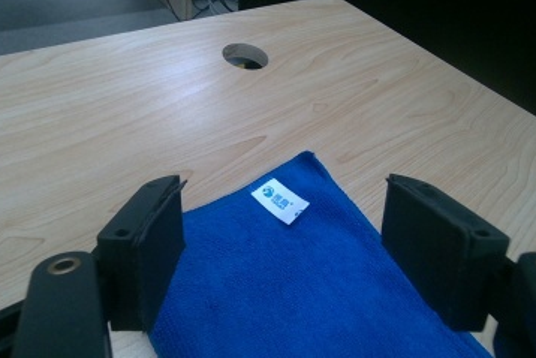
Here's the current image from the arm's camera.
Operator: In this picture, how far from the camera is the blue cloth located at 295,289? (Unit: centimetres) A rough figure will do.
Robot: ~19 centimetres
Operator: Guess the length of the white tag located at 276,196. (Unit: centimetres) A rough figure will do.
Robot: ~3 centimetres
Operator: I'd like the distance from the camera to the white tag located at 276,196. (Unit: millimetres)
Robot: ~220 millimetres
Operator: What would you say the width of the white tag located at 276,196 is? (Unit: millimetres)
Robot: ~20 millimetres
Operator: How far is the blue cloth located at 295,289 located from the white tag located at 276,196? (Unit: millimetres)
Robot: ~61 millimetres
